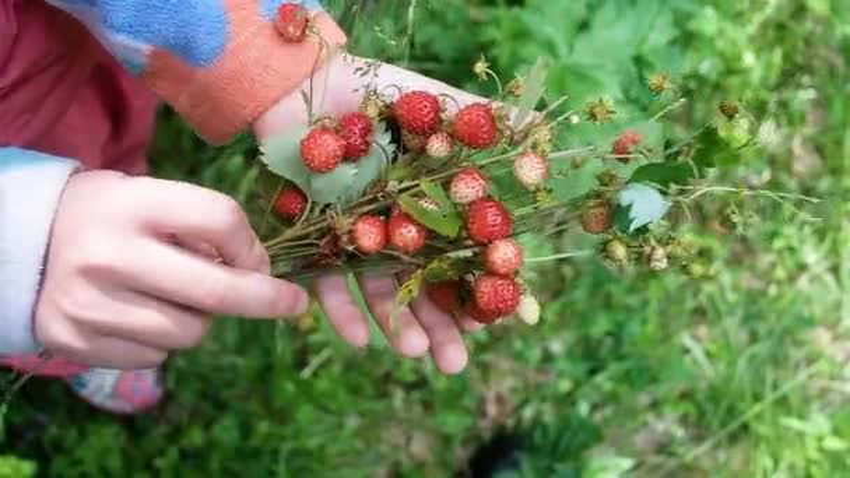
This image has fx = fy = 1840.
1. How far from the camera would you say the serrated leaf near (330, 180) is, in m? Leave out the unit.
0.674
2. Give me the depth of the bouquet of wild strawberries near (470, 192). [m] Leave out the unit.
0.669
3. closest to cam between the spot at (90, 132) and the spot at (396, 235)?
spot at (396, 235)
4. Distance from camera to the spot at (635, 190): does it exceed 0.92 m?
no
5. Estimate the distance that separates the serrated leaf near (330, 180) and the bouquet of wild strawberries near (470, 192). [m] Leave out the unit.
0.052
